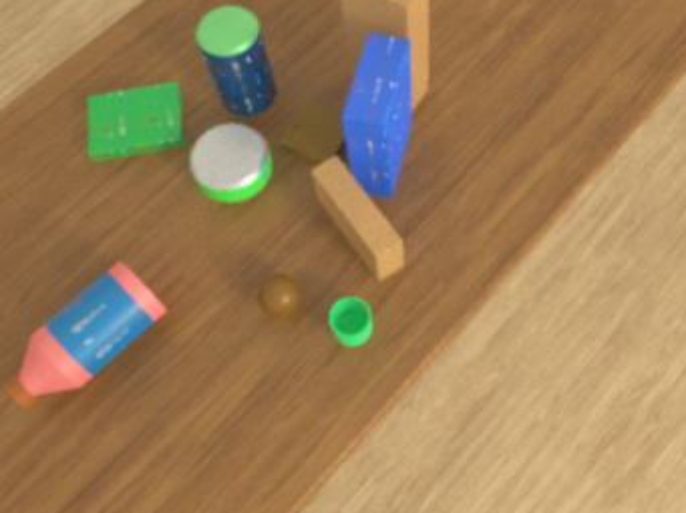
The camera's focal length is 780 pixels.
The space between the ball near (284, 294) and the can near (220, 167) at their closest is 11 cm.
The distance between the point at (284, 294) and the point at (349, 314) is 7 cm.
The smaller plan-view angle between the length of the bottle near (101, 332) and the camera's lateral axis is 45 deg.
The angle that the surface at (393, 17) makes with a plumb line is 0 deg.
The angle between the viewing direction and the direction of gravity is 24 deg.
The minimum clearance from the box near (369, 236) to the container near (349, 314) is 3 cm.
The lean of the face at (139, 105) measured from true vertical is 90 deg.
